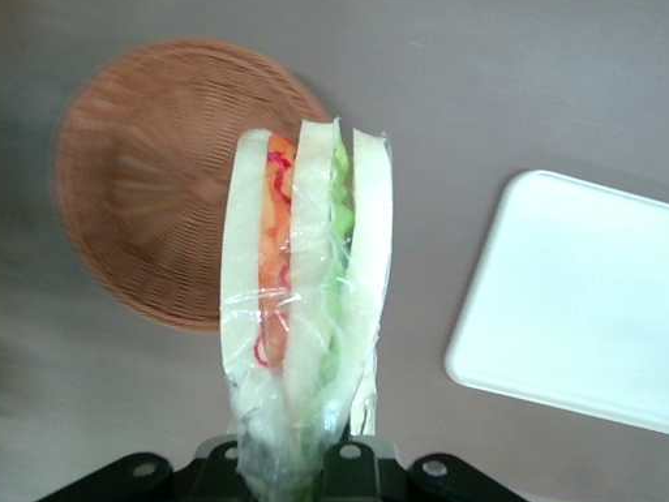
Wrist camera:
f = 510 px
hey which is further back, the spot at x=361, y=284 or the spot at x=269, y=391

spot at x=361, y=284

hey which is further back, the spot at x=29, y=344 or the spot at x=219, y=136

spot at x=29, y=344

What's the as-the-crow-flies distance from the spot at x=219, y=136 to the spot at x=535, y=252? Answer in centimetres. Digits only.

36.4

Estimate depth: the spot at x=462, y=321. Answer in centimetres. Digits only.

58.4

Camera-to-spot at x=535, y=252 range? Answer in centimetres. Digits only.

55.7

